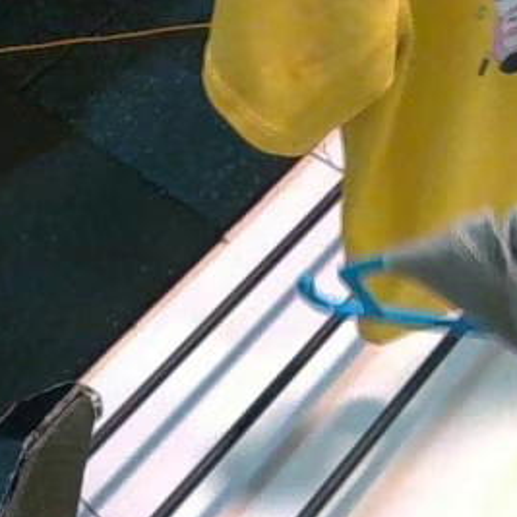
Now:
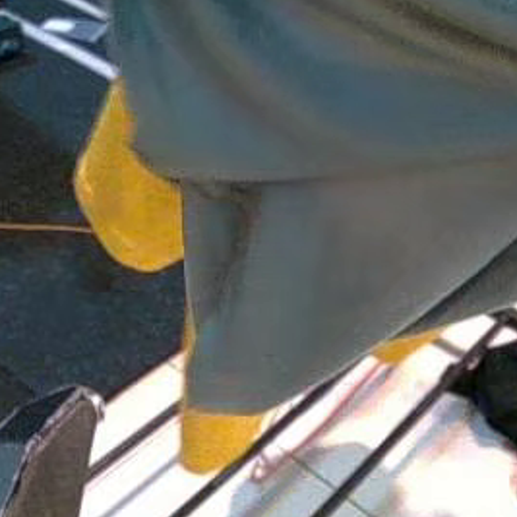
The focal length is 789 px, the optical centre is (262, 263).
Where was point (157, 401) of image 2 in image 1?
[304, 195]
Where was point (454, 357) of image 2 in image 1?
out of view
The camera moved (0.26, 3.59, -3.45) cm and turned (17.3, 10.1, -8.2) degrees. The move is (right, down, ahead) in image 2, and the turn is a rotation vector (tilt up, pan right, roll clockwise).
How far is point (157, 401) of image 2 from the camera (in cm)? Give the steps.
Match in image 1: (304, 195)
Lens distortion: small
With the camera's turn undone = (304, 195) rotated by (-17.3, -10.1, 8.2) degrees = (155, 433)
Disparity in y = 433 - 401 = 32 px
Pixels from centre = 433 - 263 = 170 px
Depth = (focal length · move down - pixels from centre · move ahead) / disparity = (789 · 3.59 - 170 · (-3.45)) / 32 = (2832.51 - (-586.5)) / 32 = 3419.01 / 32 = 106.8 cm
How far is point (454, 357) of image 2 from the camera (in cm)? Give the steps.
Match in image 1: out of view, so can't triangulate
Depth ≈ 120.6 cm
